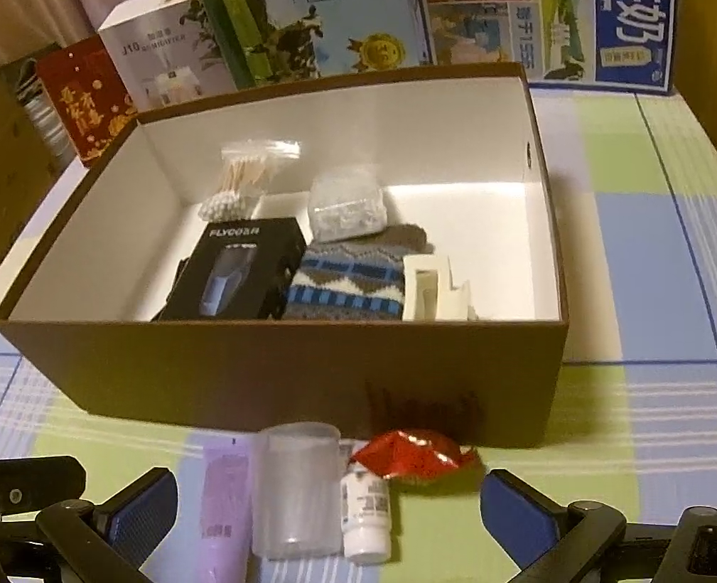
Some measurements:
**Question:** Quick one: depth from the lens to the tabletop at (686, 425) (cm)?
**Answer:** 26.9 cm.

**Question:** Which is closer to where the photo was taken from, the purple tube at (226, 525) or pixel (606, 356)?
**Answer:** The purple tube at (226, 525).

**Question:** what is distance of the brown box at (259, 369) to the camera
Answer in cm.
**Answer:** 26.2 cm.

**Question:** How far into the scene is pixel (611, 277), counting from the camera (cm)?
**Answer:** 35.2 cm.

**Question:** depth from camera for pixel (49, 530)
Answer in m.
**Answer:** 0.070 m.

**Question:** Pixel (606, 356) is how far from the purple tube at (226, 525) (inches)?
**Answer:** 10.0 in.

